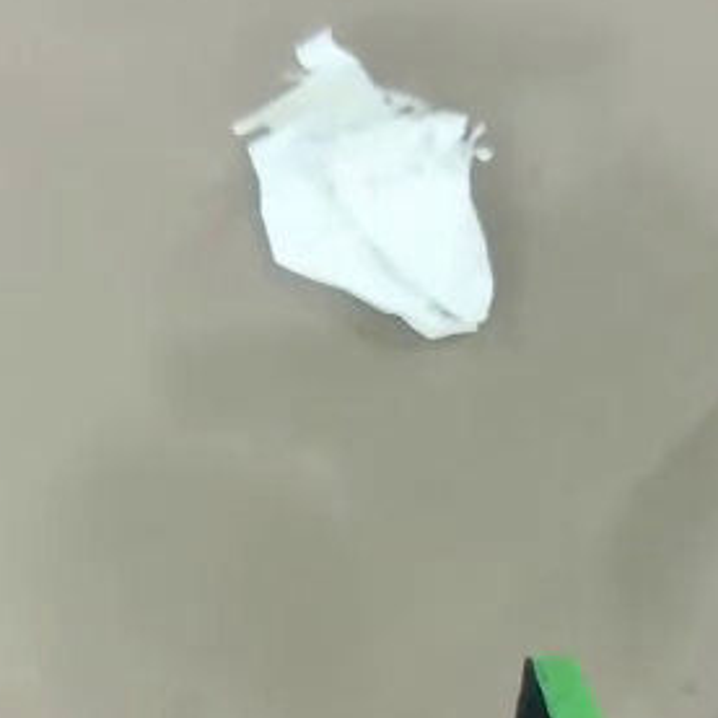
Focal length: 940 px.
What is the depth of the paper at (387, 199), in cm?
29.9
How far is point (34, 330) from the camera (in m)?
0.320
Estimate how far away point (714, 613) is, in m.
0.322
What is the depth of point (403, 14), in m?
0.273
